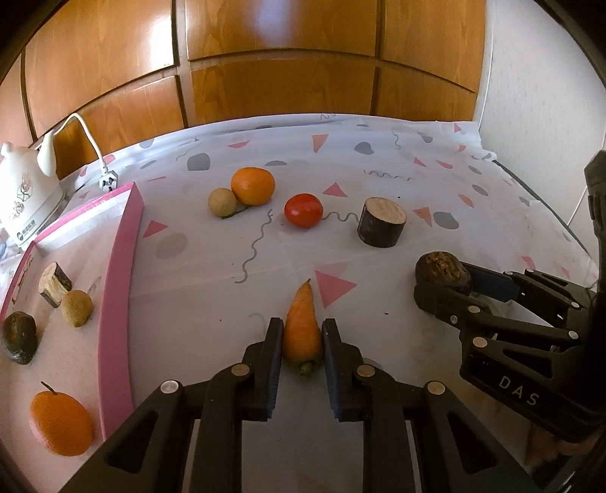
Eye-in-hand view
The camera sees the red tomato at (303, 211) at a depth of 17.4 centimeters.
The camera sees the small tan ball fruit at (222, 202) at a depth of 18.5 centimeters.
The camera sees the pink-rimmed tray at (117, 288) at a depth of 10.9 centimeters.
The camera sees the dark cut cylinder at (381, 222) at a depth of 15.7 centimeters.
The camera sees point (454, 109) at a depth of 42.7 centimeters.
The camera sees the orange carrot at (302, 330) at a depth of 10.9 centimeters.
